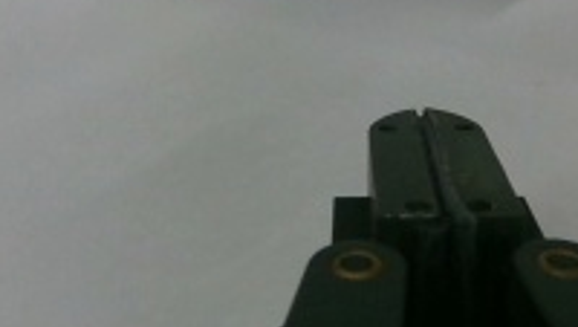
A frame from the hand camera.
what depth is the spot at pixel (556,143) at
Roughly 6.1 inches
Can you tell me which is farther away, the spot at pixel (458,209) or the spot at pixel (143,154)?
The spot at pixel (143,154)
How far away from the viewer does the spot at pixel (290,192) sit?
Roughly 6.6 inches
Say the depth of the spot at pixel (88,10).
Roughly 7.5 inches
Can you measure the spot at pixel (67,206) to the spot at pixel (88,10)?
Roughly 2.3 inches
What is the distance between the camera and the spot at pixel (67,206)?
Roughly 7.0 inches
How much is the distance from the spot at pixel (458,209) to the spot at pixel (417,73)?
Roughly 3.6 inches
